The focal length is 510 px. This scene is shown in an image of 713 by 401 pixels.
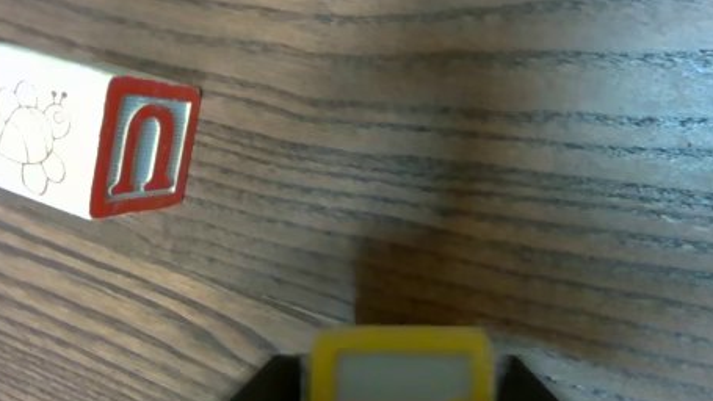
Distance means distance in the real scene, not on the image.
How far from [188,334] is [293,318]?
31 mm

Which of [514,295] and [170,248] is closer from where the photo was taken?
[514,295]

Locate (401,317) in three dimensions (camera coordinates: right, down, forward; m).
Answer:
(0.011, 0.027, 0.116)

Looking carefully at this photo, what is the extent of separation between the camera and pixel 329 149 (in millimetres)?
118

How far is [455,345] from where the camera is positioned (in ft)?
0.26

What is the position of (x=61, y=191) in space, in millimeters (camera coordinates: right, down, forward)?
(-59, -2, 104)

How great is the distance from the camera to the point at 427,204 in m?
0.11

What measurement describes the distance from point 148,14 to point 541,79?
96 mm

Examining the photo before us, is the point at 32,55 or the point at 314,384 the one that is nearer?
the point at 314,384

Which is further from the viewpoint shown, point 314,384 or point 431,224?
point 431,224

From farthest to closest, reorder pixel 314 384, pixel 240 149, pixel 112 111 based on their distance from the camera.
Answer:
1. pixel 240 149
2. pixel 112 111
3. pixel 314 384

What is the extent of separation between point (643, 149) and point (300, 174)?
73 millimetres

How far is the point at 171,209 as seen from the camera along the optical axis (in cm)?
13.3

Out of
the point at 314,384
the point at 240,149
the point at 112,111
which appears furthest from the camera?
the point at 240,149

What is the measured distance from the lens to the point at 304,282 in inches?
4.85

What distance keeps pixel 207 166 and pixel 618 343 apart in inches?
4.02

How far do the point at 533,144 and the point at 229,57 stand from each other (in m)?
0.07

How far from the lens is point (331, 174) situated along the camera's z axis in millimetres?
118

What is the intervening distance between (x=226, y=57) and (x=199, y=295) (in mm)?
60

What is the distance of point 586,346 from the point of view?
0.10 meters

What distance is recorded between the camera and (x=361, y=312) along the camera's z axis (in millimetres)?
119

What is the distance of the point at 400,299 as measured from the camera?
116 mm

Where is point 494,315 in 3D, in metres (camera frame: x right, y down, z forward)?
(0.030, 0.025, 0.109)
